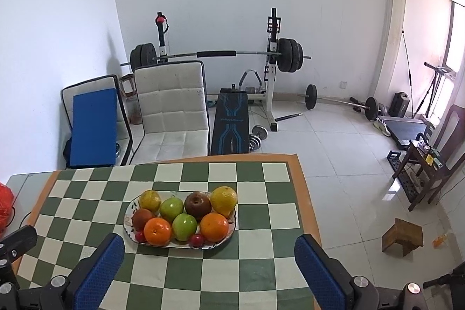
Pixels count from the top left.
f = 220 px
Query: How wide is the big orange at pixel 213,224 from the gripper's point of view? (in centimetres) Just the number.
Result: 6.2
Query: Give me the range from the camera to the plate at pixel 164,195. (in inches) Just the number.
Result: 22.4
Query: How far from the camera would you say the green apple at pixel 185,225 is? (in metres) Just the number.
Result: 0.467
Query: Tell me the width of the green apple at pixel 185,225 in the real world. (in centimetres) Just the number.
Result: 5.8
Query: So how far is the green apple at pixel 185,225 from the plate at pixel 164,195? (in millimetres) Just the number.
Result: 134
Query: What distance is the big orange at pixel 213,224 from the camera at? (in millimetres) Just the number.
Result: 460
